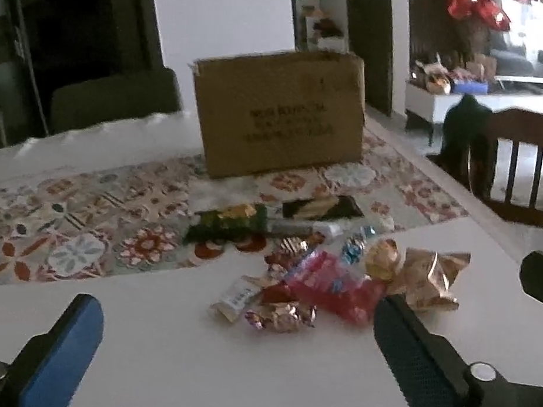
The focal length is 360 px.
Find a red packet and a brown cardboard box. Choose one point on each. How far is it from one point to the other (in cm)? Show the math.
Red packet: at (334, 287), depth ~ 27.7 cm
Brown cardboard box: at (281, 114), depth ~ 46.9 cm
Gap across the image ~ 18.4 cm
Depth gap = 46.9 - 27.7 = 19.2 cm
Straight-line distance = sqrt(gap across the image**2 + depth gap**2) = sqrt(18.4**2 + 19.2**2) = 26.6 cm
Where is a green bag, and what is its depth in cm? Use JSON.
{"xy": [228, 224], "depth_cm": 38.0}
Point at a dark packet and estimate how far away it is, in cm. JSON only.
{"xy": [322, 208], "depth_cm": 40.1}
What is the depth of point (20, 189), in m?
0.570
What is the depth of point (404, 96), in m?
2.518
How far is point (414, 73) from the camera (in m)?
2.329
